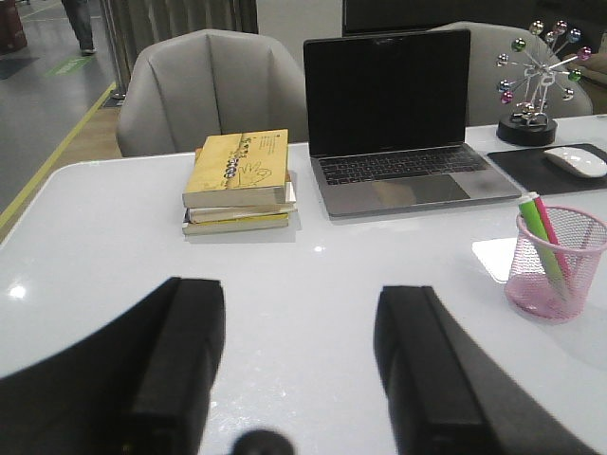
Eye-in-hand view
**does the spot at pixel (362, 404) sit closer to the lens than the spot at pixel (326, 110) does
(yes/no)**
Yes

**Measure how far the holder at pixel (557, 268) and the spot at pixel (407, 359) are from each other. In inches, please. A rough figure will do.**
18 inches

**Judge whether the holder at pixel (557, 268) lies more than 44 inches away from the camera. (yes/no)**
No

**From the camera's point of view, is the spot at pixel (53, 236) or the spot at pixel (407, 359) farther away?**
The spot at pixel (53, 236)

